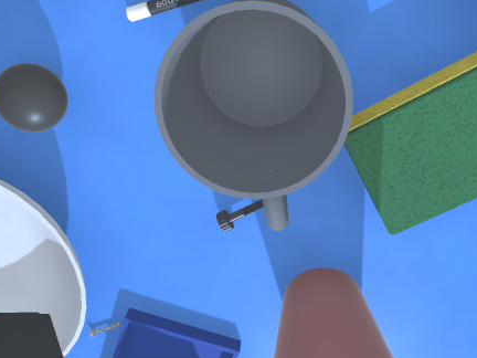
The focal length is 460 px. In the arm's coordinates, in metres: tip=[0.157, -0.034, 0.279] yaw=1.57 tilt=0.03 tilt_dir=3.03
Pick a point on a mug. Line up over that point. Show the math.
Mug: at (254, 101)
Going straight down, the gripper lands at: (279, 101)
Offset right in the image ≈ -0.016 m
Offset up in the image ≈ 0.001 m
Image right, in the arm's axes = (cos(yaw), sin(yaw)) = (cos(1.57), sin(1.57)) = (0.001, 1.000)
Image up, in the arm's axes = (-sin(yaw), cos(yaw)) = (-1.000, 0.001)
Move = offset right × image right + offset up × image up = -0.016 × (0.001, 1.000) + 0.001 × (-1.000, 0.001) = (-0.001, -0.016) m
New position = tip + move = (0.157, -0.034) + (-0.001, -0.016) = (0.156, -0.050) m
Length of the move = √((-0.001)² + (-0.016)²) = 0.016 m
Lined up to begin with (within 0.02 m)? 0.016 < 0.02, so yes
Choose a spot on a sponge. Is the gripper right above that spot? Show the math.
Sponge: at (458, 134)
Going straight down, the gripper lands at: (279, 101)
Offset right in the image ≈ 0.103 m
Offset up in the image ≈ -0.015 m
Image right, in the arm's axes = (cos(yaw), sin(yaw)) = (cos(1.57), sin(1.57)) = (0.001, 1.000)
Image up, in the arm's axes = (-sin(yaw), cos(yaw)) = (-1.000, 0.001)
Move = offset right × image right + offset up × image up = 0.103 × (0.001, 1.000) + (-0.015) × (-1.000, 0.001) = (0.015, 0.103) m
New position = tip + move = (0.157, -0.034) + (0.015, 0.103) = (0.172, 0.069) m
Length of the move = √(0.015² + 0.103²) = 0.104 m
Lined up (within 0.02 m)? 0.104 ≥ 0.02, so no
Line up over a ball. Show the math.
Ball: at (30, 97)
Going straight down, the gripper lands at: (279, 101)
Offset right in the image ≈ -0.137 m
Offset up in the image ≈ 0.013 m
Image right, in the arm's axes = (cos(yaw), sin(yaw)) = (cos(1.57), sin(1.57)) = (0.001, 1.000)
Image up, in the arm's axes = (-sin(yaw), cos(yaw)) = (-1.000, 0.001)
Move = offset right × image right + offset up × image up = -0.137 × (0.001, 1.000) + 0.013 × (-1.000, 0.001) = (-0.013, -0.137) m
New position = tip + move = (0.157, -0.034) + (-0.013, -0.137) = (0.144, -0.171) m
Length of the move = √((-0.013)² + (-0.137)²) = 0.138 m
Lined up to begin with (within 0.02 m)? 0.138 ≥ 0.02, so no
